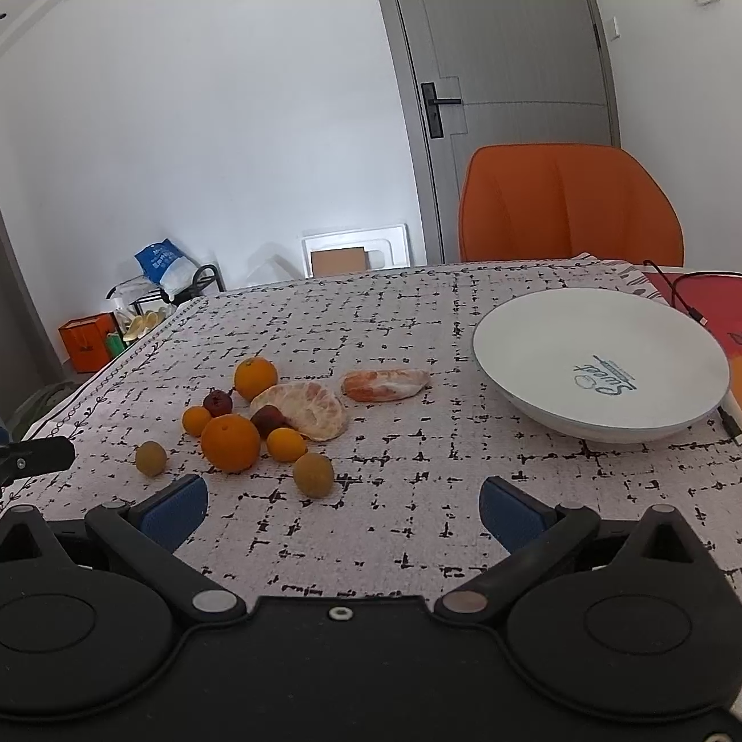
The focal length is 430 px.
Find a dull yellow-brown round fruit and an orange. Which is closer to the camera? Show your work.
Dull yellow-brown round fruit: at (314, 475), depth ~ 24.7 cm
Orange: at (232, 442), depth ~ 27.3 cm
Depths: 24.7 < 27.3
Closer: dull yellow-brown round fruit
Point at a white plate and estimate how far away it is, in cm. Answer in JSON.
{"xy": [600, 364], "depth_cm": 29.6}
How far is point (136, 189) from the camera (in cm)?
181.6
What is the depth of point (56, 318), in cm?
231.5
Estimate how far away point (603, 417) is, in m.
0.25
